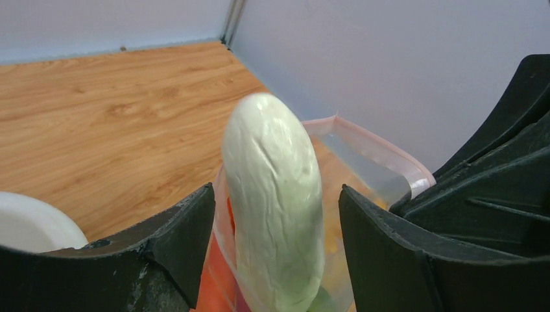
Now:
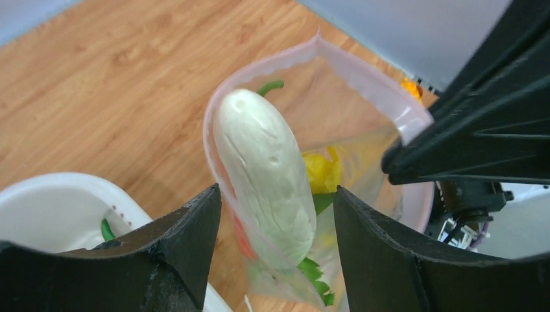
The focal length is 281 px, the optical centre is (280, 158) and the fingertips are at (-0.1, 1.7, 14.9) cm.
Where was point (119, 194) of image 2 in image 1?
[75, 234]
